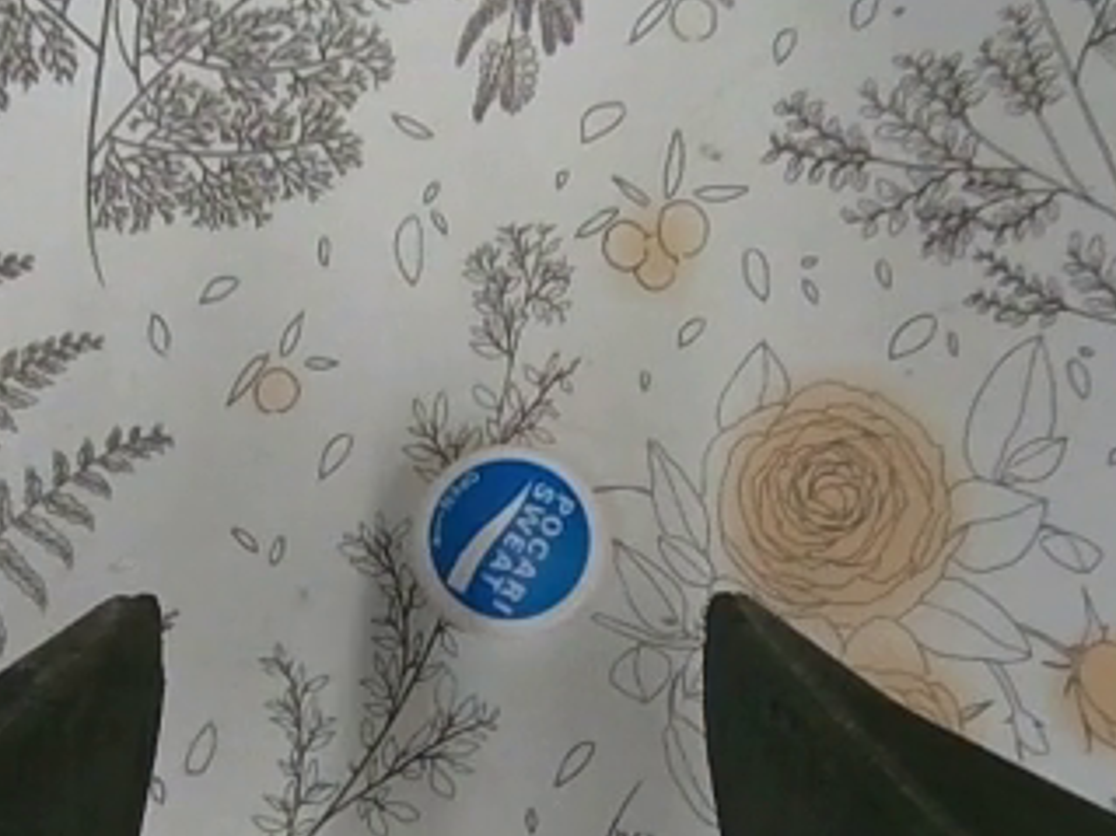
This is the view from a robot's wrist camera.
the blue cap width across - 0.028 m
